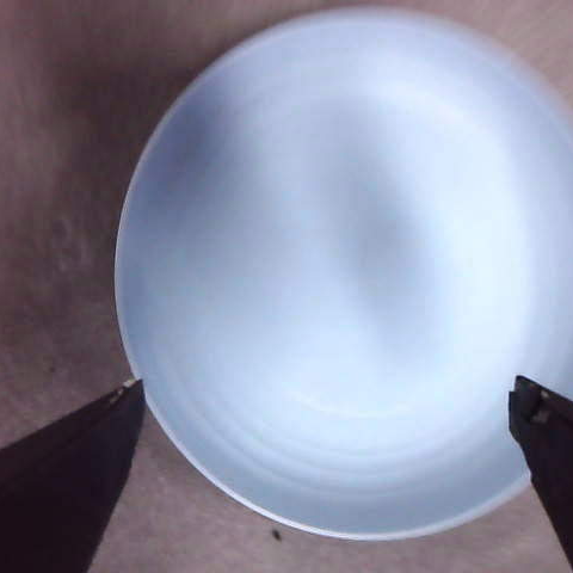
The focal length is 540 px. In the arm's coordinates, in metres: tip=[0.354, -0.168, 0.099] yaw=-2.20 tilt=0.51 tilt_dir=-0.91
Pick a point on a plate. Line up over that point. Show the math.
Plate: at (369, 233)
Spot straight below the gripper: (296, 381)
Error right in the picture: about 0.032 m
Error up in the picture: about 0.062 m
Picture right, in the arm's axes = (cos(yaw), sin(yaw)) = (cos(-2.20), sin(-2.20)) = (-0.589, -0.808)
Picture up, in the arm's axes = (-sin(yaw), cos(yaw)) = (0.808, -0.589)
Move = error right * picture right + error up * picture up = 0.032 * (-0.589, -0.808) + 0.062 * (0.808, -0.589) = (0.031, -0.062) m
New position = tip + move = (0.354, -0.168) + (0.031, -0.062) = (0.385, -0.230) m
Length of the move = sqrt(0.031^2 + (-0.062)^2) = 0.069 m
Lined up before moving (within 0.02 m)? 0.069 >= 0.02, so no
